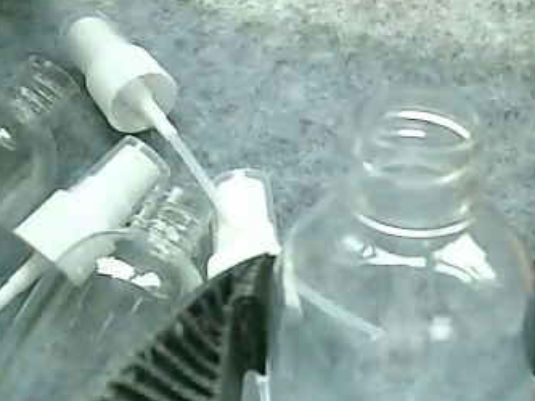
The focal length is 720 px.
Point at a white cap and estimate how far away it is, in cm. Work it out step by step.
Pixel: (119, 69)
Edges: (89, 89), (145, 51)
Size in the image = sqrt((145 - 89)^2 + (89 - 51)^2) = 68 px
Actual size ≈ 2.0 cm
Distance = focal length * actual size / size in the image = 720 * 2.0 / 68 = 21.2 cm
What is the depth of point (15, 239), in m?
0.21
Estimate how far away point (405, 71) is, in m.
0.24
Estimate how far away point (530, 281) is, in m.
0.12
